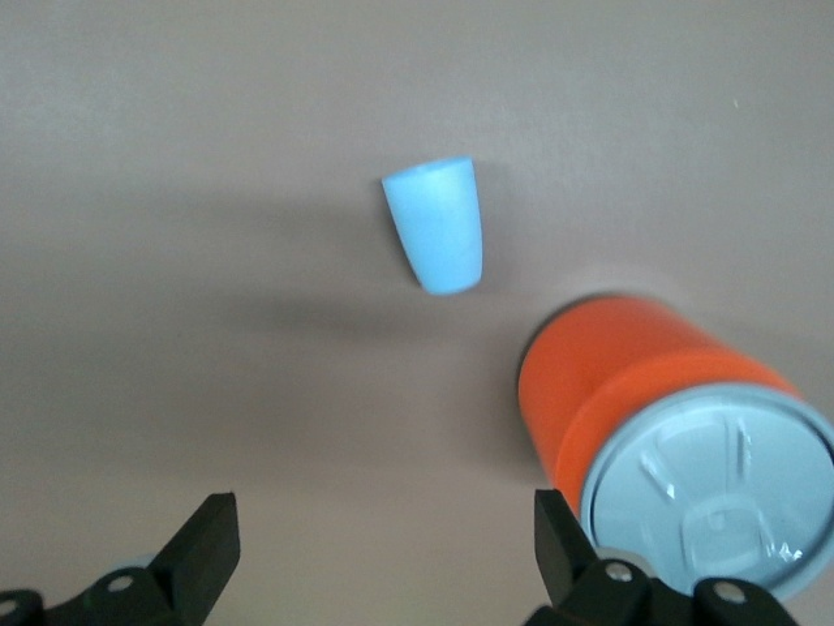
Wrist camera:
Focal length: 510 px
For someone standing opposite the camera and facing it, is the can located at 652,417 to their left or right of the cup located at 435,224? left
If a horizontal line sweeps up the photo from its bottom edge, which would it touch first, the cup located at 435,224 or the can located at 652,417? the can
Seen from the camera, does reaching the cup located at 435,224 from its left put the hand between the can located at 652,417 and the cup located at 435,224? no
